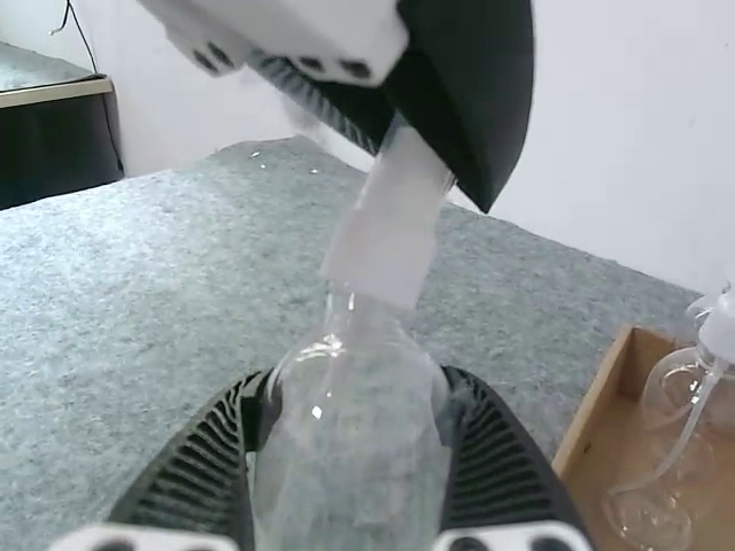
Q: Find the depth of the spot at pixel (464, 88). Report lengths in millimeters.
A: Approximately 78 mm.
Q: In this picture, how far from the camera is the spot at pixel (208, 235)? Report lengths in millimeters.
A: Approximately 478 mm.
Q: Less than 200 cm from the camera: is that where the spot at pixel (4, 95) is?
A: Yep.
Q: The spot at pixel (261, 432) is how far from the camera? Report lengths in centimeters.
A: Approximately 11.1 cm.
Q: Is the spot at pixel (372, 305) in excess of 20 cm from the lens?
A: Nope.
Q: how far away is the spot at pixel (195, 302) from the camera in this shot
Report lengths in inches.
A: Approximately 15.8 in.
